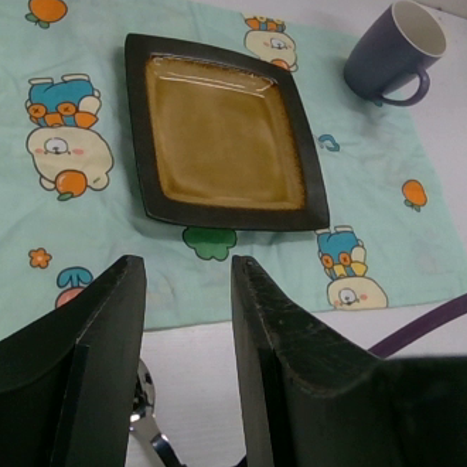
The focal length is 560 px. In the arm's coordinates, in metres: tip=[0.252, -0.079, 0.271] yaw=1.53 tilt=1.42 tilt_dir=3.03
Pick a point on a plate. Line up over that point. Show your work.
Plate: pixel (222, 136)
Where the gripper would land: (20, 413)
Error right in the picture ≈ 0.149 m
Error up in the picture ≈ 0.263 m
Picture right, in the arm's axes = (cos(yaw), sin(yaw)) = (cos(1.53), sin(1.53)) = (0.041, 0.999)
Picture up, in the arm's axes = (-sin(yaw), cos(yaw)) = (-0.999, 0.041)
Move = error right * picture right + error up * picture up = 0.149 * (0.041, 0.999) + 0.263 * (-0.999, 0.041) = (-0.257, 0.160) m
New position = tip + move = (0.252, -0.079) + (-0.257, 0.160) = (-0.005, 0.081) m
Distance to move = sqrt((-0.257)^2 + 0.160^2) = 0.303 m
Lined up before the move (within 0.02 m)? 0.303 >= 0.02, so no
